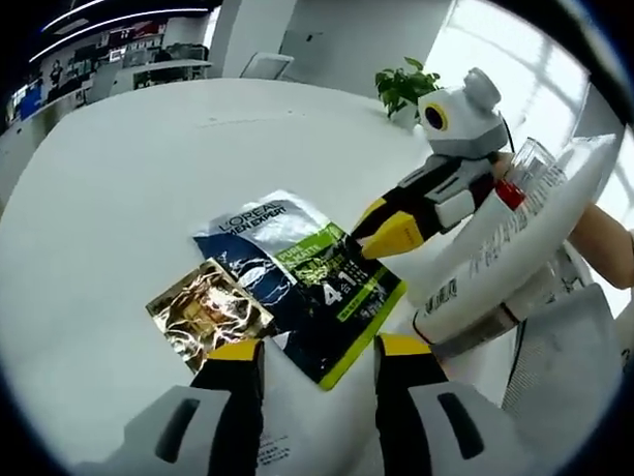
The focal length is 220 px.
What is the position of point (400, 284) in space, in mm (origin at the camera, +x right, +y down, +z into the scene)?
(78, 43, 190)

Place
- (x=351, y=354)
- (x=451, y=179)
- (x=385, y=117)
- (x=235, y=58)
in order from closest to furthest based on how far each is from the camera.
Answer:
(x=351, y=354) < (x=451, y=179) < (x=385, y=117) < (x=235, y=58)

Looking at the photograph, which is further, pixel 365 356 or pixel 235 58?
pixel 235 58

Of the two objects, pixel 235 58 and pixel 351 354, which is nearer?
pixel 351 354

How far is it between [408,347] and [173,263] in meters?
0.161

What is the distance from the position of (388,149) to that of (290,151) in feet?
0.917

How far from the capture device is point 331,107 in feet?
2.118

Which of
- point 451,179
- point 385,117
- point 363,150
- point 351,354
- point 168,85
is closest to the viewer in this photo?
point 351,354

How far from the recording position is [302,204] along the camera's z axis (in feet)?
0.745

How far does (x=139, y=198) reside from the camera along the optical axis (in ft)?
0.541

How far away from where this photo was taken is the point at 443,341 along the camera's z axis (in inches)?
5.02

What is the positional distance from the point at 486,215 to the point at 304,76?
3.335m

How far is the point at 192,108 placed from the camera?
1.183 ft

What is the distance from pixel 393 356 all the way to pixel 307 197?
19.1 centimetres

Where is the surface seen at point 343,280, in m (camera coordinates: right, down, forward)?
(0.022, 0.034, 0.173)

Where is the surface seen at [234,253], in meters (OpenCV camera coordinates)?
(-0.064, 0.012, 0.161)

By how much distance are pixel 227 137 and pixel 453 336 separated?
1.202 ft

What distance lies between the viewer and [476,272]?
0.289 feet

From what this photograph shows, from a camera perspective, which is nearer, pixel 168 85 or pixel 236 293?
pixel 236 293

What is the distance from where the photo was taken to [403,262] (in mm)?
214

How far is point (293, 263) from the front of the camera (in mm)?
170

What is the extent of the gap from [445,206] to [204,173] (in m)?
0.244

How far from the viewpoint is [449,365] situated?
0.463ft
